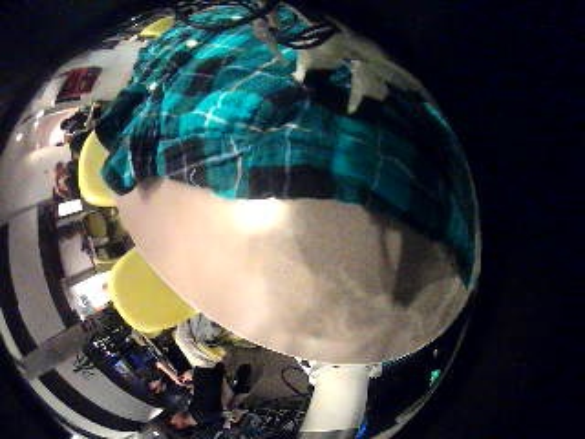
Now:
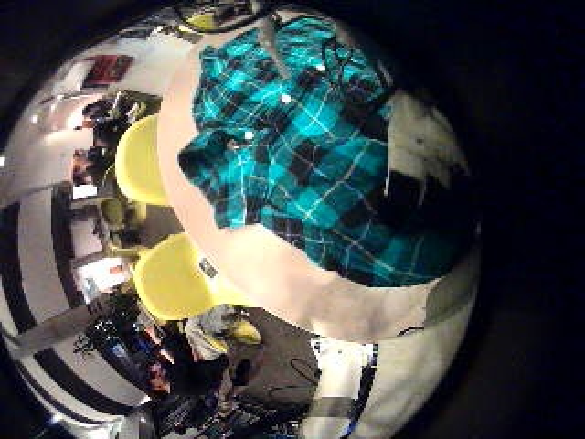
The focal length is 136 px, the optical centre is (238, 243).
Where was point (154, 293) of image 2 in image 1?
[130, 306]
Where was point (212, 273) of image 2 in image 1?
hidden
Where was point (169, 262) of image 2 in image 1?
[141, 270]
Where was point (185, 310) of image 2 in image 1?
[163, 320]
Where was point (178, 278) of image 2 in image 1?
[153, 287]
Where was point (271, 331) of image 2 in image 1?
hidden
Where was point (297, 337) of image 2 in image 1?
hidden
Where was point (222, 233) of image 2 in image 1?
[142, 216]
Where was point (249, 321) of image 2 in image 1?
hidden
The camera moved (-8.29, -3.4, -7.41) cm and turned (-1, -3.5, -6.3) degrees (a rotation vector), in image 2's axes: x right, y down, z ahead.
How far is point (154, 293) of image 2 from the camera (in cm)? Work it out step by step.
In image 1: (130, 306)
Lens distortion: too large to triangulate
Depth ≈ 63.3 cm
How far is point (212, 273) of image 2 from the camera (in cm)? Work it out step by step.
In image 1: hidden, so can't triangulate
Depth ≈ 77.0 cm
